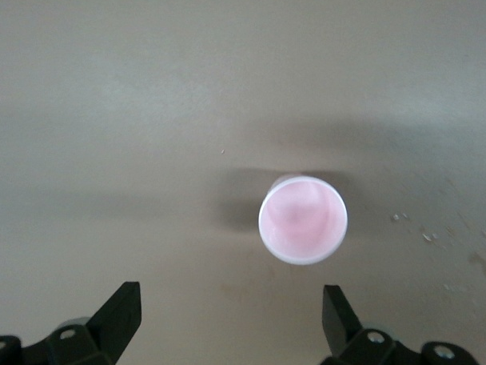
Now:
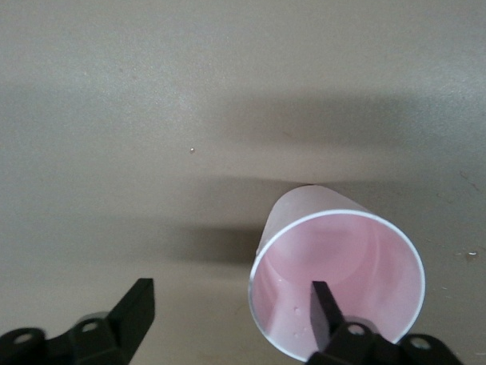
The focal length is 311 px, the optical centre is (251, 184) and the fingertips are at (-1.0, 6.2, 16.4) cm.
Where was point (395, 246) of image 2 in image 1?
[338, 209]
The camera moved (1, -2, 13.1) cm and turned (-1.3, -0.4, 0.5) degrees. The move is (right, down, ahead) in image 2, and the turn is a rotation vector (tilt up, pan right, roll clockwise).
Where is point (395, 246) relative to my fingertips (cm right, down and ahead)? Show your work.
Same point in image 1: (338, 209)
Lens distortion: small
Without the rotation = (338, 209) rotated by (1.3, 0.4, -0.5) degrees = (340, 201)
Parallax in x = 340 − 395 = -55 px
Pixels from centre = 340 − 251 = 89 px
Depth = (focal length × move right − pixels from centre × move ahead) / parallax = (311 × 1 − 89 × 13.1) / (-55) = (311 − 1165.9) / (-55) = -854.9 / (-55) = 15.5 cm
Right of the camera = (x − centre x) × depth / focal length = (395 − 251) × 15.5 / 311 = 7.2 cm
Down from the camera = (y − centre y) × depth / focal length = (246 − 184) × 15.5 / 311 = 3.1 cm
From the fingertips = (right, down, depth) − fingertips = (7.2, 3.1, 15.5) − (-1.0, 6.2, 16.4) = (8.2, -3.1, -0.9) cm
Would closing now pinch that exact spot? no
